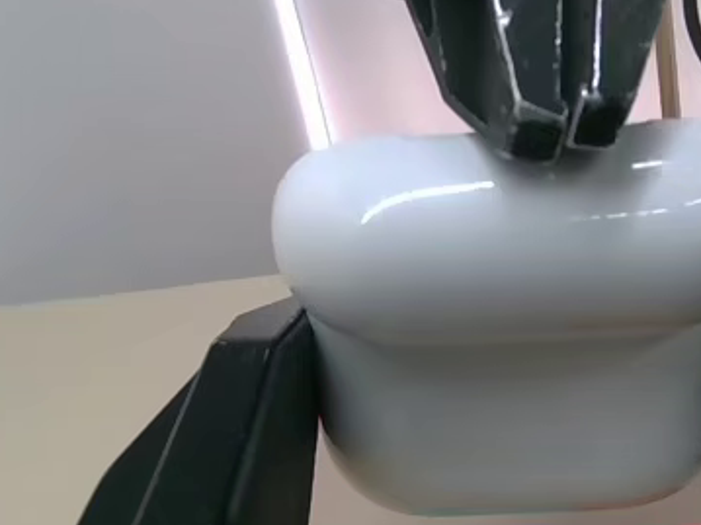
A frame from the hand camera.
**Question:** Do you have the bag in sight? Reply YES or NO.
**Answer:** NO

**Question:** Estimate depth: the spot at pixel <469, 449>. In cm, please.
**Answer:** 8.7 cm

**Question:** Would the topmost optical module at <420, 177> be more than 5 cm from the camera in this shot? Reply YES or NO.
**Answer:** Not in frame

